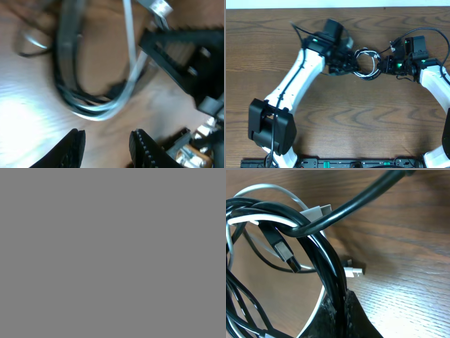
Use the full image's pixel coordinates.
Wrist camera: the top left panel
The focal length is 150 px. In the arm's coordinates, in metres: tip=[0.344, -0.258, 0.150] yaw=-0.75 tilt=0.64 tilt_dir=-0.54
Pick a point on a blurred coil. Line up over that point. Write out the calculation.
Blurred coil: at (93, 107)
Where the gripper would land: (42, 78)
Error right in the image ≈ 0.084 m
Error up in the image ≈ -0.071 m
Image right, in the arm's axes = (cos(yaw), sin(yaw)) = (cos(-0.75), sin(-0.75)) = (0.732, -0.682)
Image up, in the arm's axes = (-sin(yaw), cos(yaw)) = (0.682, 0.732)
Move = error right × image right + error up × image up = 0.084 × (0.732, -0.682) + (-0.071) × (0.682, 0.732) = (0.013, -0.109) m
New position = tip + move = (0.344, -0.258) + (0.013, -0.109) = (0.357, -0.367) m
Distance to move = √(0.013² + (-0.109)²) = 0.110 m
Lined up already (within 0.02 m)? 0.110 ≥ 0.02, so no
